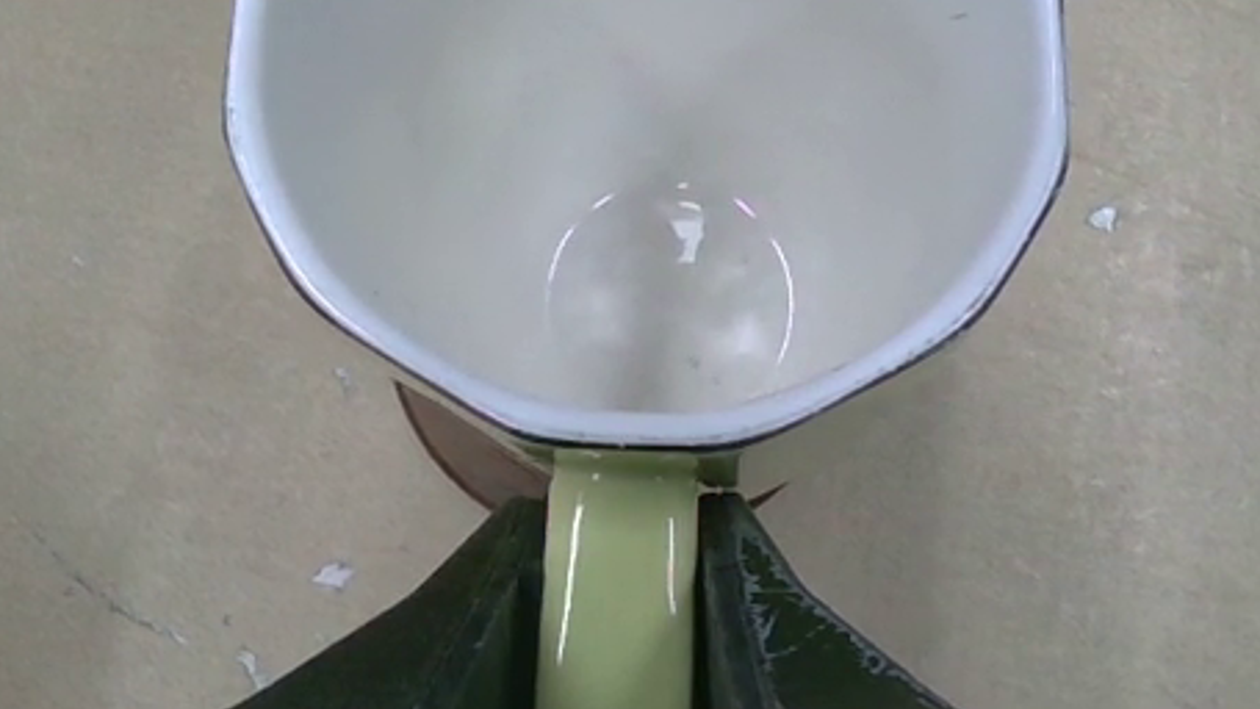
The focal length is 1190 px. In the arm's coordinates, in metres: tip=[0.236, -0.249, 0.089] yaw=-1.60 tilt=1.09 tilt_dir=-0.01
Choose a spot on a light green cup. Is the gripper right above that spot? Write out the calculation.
Light green cup: at (643, 78)
Going straight down, the gripper lands at: (628, 525)
Error right in the picture ≈ 0.001 m
Error up in the picture ≈ 0.059 m
Picture right, in the arm's axes = (cos(yaw), sin(yaw)) = (cos(-1.60), sin(-1.60)) = (-0.029, -1.000)
Picture up, in the arm's axes = (-sin(yaw), cos(yaw)) = (1.000, -0.029)
Move = error right * picture right + error up * picture up = 0.001 * (-0.029, -1.000) + 0.059 * (1.000, -0.029) = (0.059, -0.003) m
New position = tip + move = (0.236, -0.249) + (0.059, -0.003) = (0.295, -0.252) m
Length of the move = sqrt(0.059^2 + (-0.003)^2) = 0.059 m
Lined up (within 0.02 m)? 0.059 >= 0.02, so no
